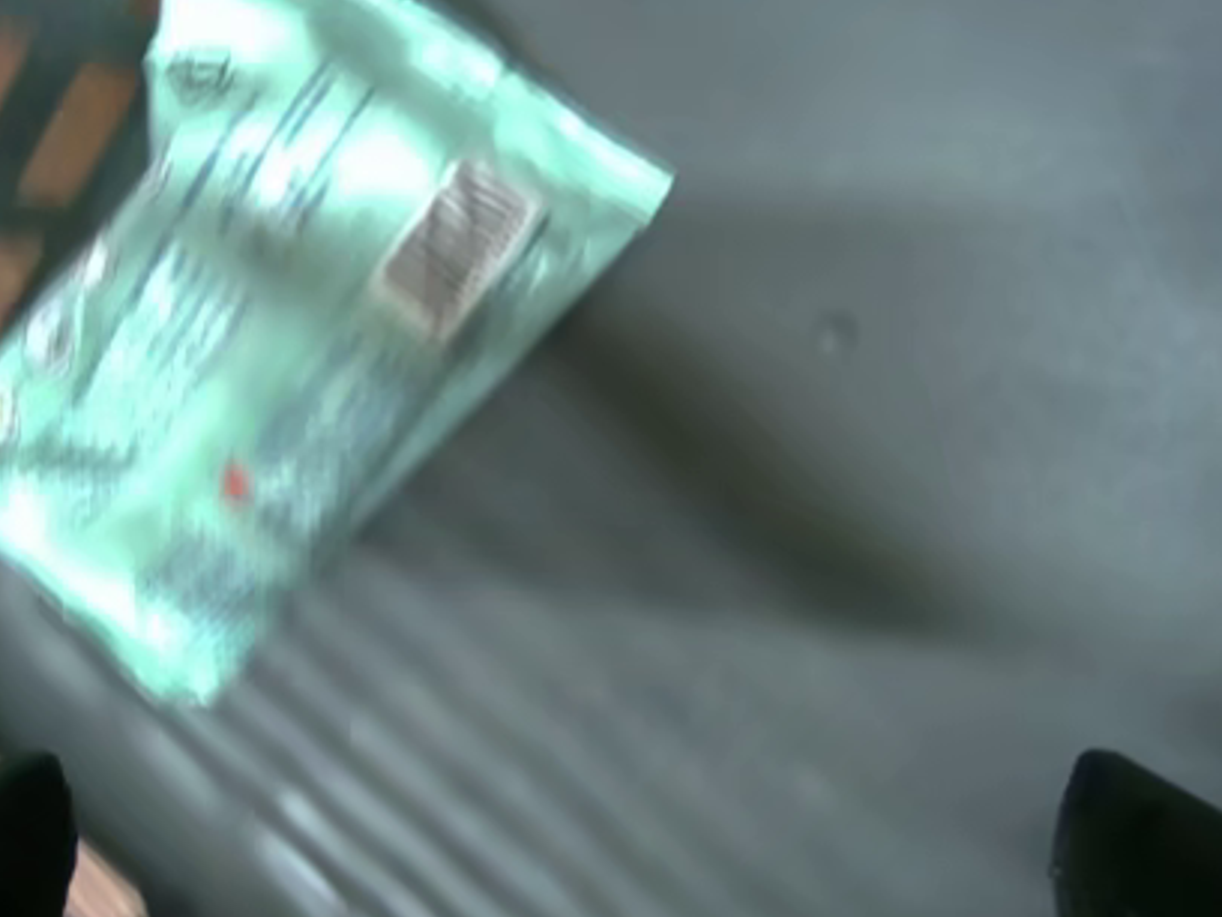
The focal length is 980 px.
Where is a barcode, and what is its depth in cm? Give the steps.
Position in the image: (453, 259)
Edge pixels: (408, 315), (506, 183)
Span in the image = √((506 - 408)² + (315 - 183)²) = 164 px
Real span ≈ 2.6 cm
Depth = focal length × real span / span in the image = 980 × 2.6 / 164 = 15.5 cm
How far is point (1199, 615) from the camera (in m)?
0.16
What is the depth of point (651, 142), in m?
0.16
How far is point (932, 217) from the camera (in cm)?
15.6
